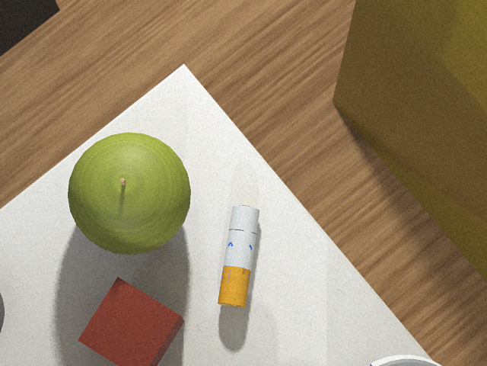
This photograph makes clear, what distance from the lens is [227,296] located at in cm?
82.8

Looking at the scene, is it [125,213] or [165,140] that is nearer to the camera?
[125,213]

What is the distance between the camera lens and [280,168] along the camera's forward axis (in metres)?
1.48

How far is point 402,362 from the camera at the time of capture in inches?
28.24

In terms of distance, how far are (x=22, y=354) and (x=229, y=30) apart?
0.74 metres

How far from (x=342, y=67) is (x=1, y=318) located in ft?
1.97

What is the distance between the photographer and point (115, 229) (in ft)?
2.60

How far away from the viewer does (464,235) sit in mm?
1389

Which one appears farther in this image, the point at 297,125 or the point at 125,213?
the point at 297,125

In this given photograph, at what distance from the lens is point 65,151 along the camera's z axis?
148.2 centimetres

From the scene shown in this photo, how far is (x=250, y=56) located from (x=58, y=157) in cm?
25.2

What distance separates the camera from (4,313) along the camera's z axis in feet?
2.77

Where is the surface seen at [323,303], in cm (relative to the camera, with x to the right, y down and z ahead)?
(5.2, 7.9, 84.4)

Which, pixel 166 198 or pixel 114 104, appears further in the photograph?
pixel 114 104

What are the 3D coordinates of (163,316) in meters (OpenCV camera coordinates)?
(-0.050, 0.083, 0.797)

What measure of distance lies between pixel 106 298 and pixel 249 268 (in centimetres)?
9.7

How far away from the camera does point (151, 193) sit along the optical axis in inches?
31.04
